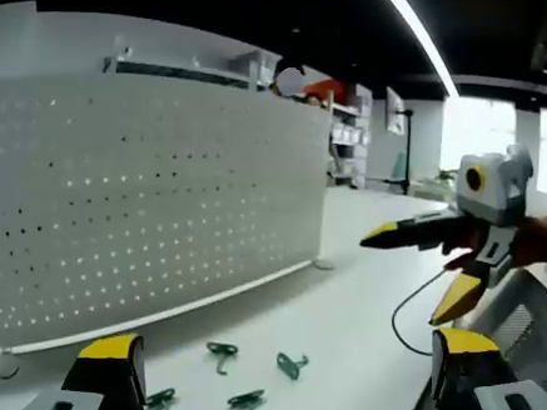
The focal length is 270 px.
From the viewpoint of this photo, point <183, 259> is 40.1 centimetres away.
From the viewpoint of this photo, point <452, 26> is 230.6 centimetres away.
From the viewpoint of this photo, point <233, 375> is 28.1 centimetres away.
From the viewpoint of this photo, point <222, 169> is 42.5 centimetres away.
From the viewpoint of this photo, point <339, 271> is 59.8 centimetres away.
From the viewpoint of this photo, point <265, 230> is 51.8 centimetres away.
